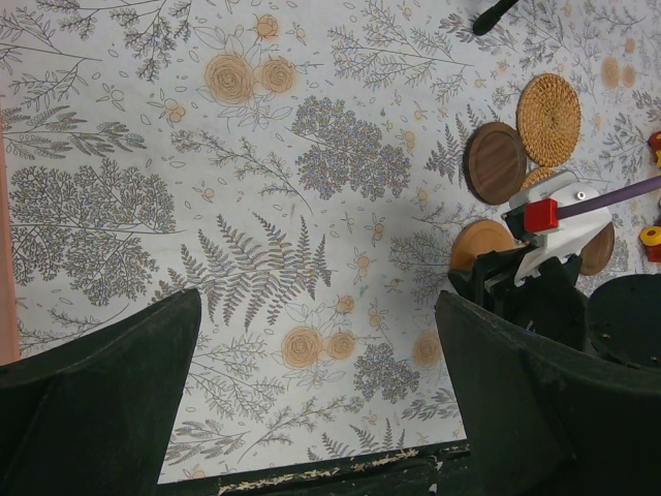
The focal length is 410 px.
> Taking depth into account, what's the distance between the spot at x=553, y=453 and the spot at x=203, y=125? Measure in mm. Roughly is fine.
311 mm.
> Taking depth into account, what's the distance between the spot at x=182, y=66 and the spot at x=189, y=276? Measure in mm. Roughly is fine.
163 mm.
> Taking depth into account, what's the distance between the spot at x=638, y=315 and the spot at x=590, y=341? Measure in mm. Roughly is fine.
28 mm.
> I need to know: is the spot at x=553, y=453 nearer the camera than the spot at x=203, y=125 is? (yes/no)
Yes.
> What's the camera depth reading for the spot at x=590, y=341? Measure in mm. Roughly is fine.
228 mm.
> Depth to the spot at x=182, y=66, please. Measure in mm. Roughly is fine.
309 mm.
